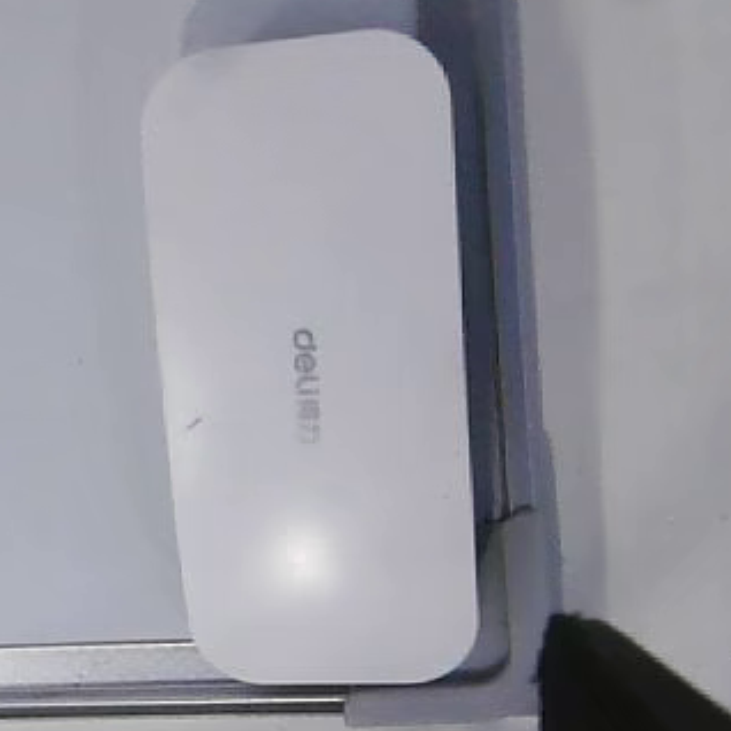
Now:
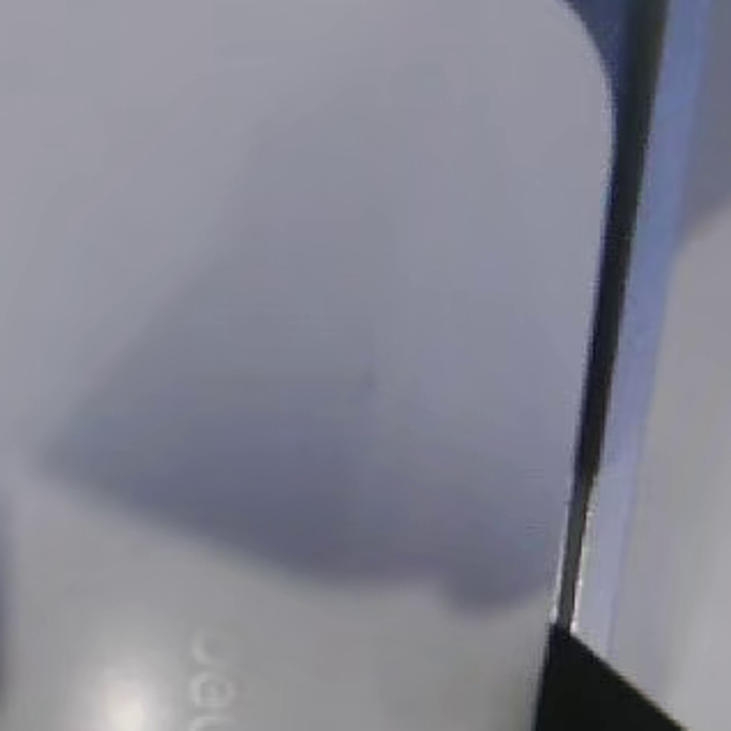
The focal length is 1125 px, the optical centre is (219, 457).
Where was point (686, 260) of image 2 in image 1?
[554, 167]
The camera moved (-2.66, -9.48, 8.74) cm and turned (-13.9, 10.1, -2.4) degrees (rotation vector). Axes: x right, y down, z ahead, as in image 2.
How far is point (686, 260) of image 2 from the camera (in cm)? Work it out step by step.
Same point in image 1: (554, 167)
Lens distortion: small
With the camera's turn undone = (554, 167) rotated by (13.9, -10.1, 2.4) degrees = (386, -121)
Shift in y = -121 - 260 = -381 px
Pixels from centre = -121 - 457 = -578 px
Depth = (focal length * move down - pixels from centre * move ahead) / shift = (1125 * (-9.48) - (-578) * 8.74) / (-381) = (-10665 - (-5051.72)) / (-381) = -5613.28 / (-381) = 14.7 cm
